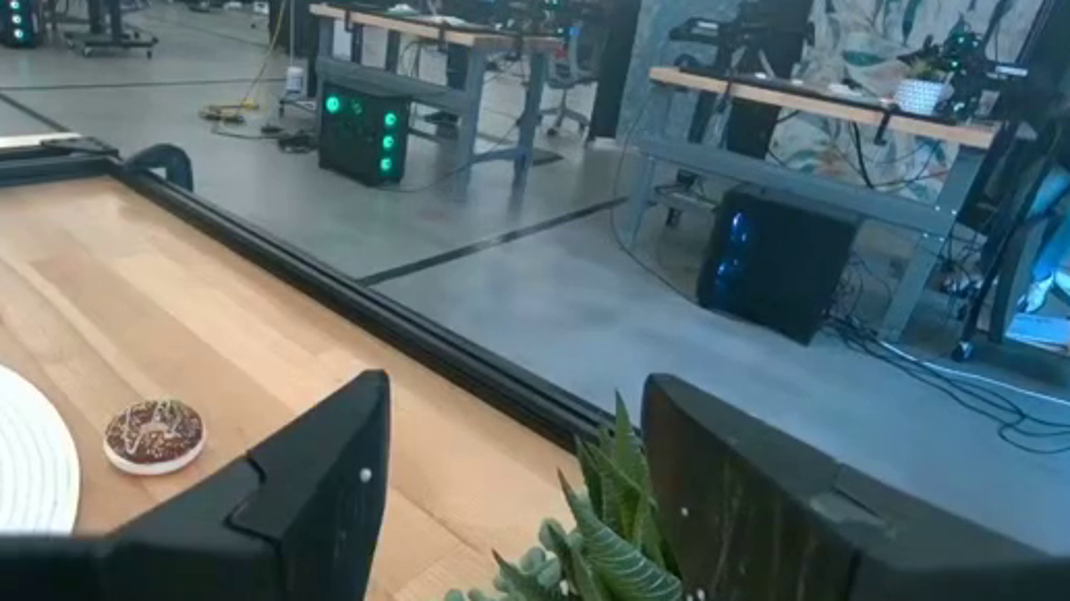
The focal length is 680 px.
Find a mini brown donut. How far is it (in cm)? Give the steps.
Location: (156, 432)
Endpoints: (104, 438), (204, 438)
Span in the image = 204 - 104 = 100 px
Physical span ~ 4.9 cm
Depth = focal length * physical span / span in the image = 680 * 4.9 / 100 = 33.3 cm
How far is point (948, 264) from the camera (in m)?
2.499
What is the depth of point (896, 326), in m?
2.451
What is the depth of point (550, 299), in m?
2.507
